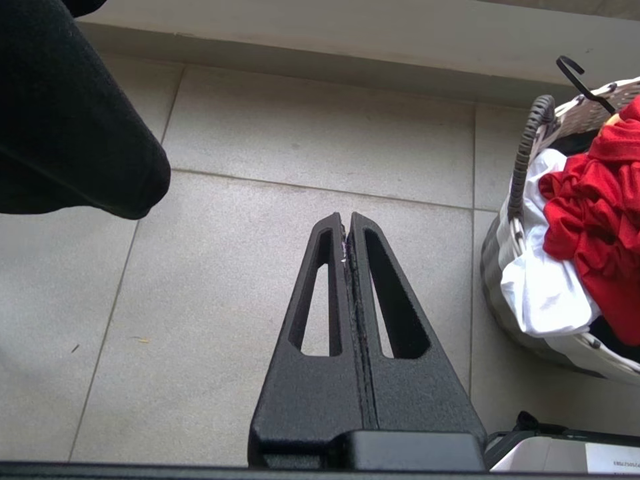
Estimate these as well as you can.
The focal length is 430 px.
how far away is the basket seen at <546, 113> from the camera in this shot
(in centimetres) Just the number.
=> 45.1
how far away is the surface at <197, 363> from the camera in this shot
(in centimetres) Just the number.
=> 73.7
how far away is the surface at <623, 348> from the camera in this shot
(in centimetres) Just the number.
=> 48.1
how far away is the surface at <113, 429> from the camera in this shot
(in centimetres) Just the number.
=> 70.0
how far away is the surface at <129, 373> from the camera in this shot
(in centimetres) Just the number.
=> 72.8
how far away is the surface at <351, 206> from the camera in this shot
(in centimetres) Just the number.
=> 83.5
